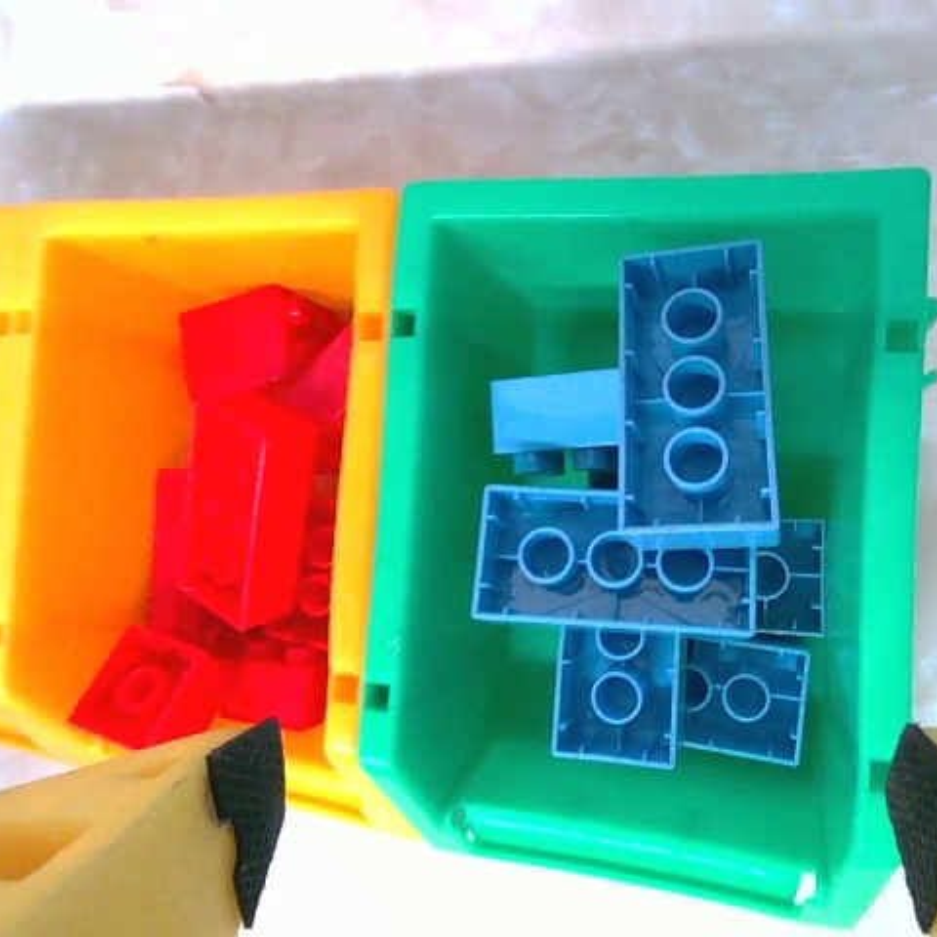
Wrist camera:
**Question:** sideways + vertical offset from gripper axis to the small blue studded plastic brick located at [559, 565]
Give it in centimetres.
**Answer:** left: 0.5, down: 2.6

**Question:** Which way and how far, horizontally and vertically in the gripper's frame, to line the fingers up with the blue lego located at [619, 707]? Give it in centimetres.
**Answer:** right: 1.1, down: 7.0

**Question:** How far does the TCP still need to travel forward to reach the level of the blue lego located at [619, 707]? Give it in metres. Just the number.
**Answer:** 0.087

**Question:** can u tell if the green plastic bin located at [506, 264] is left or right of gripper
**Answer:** left

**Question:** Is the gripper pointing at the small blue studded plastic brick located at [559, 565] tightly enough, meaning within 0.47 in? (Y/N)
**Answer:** N

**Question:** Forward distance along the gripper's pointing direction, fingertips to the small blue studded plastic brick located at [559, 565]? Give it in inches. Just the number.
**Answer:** 3.4

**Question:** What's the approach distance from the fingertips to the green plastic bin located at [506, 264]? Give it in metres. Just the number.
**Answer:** 0.147

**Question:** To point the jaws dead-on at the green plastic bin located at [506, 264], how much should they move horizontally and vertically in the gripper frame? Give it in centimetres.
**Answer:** left: 2.0, up: 3.3

